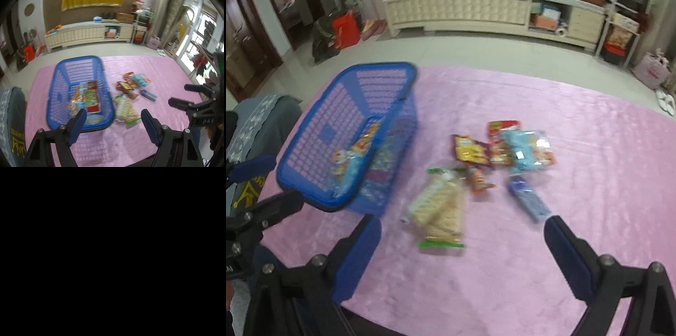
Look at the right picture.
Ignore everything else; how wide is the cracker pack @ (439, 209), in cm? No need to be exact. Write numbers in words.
eight centimetres
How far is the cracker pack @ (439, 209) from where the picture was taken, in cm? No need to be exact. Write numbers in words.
twenty-seven centimetres
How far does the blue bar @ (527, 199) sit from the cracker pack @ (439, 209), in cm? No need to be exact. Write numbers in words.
twelve centimetres
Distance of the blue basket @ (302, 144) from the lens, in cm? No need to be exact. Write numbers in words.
twenty-six centimetres
